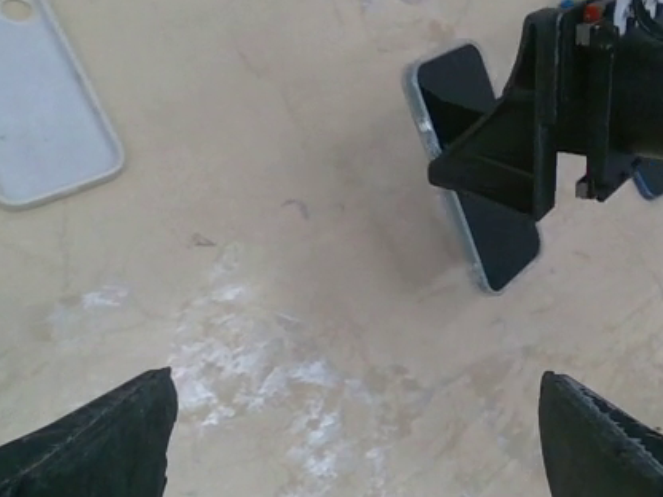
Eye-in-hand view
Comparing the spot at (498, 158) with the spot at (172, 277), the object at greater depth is the spot at (172, 277).
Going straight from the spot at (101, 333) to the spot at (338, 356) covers 143 millimeters.
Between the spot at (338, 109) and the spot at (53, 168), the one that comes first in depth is the spot at (53, 168).
